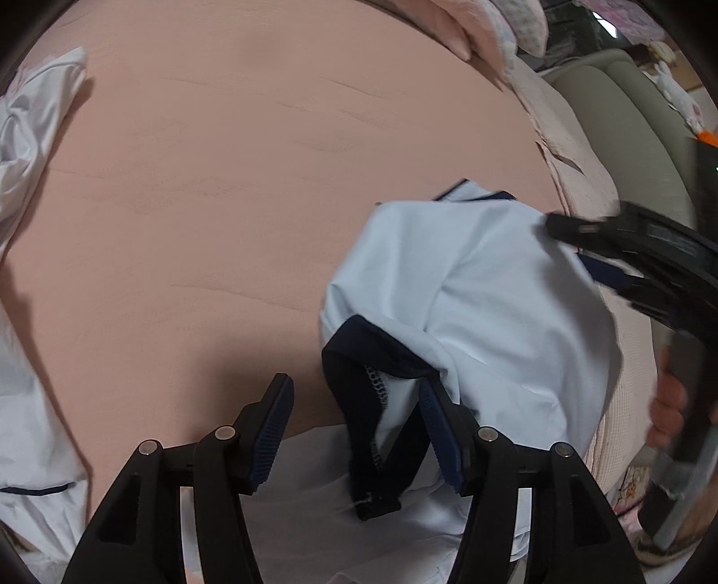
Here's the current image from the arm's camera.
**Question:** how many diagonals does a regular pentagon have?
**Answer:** five diagonals

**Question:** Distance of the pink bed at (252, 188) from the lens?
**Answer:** Roughly 14.6 cm.

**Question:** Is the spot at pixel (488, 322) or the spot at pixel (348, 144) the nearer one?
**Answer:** Should be the spot at pixel (488, 322).

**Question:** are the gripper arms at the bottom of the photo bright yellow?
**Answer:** no, the gripper arms are black.

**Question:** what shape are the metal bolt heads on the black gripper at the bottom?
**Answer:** they're round.

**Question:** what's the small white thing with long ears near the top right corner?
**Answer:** it looks like a toy rabbit.

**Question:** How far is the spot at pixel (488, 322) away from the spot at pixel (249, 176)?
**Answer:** That's roughly 16.4 cm.

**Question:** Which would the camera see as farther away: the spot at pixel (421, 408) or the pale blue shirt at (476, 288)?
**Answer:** Farther: the pale blue shirt at (476, 288)

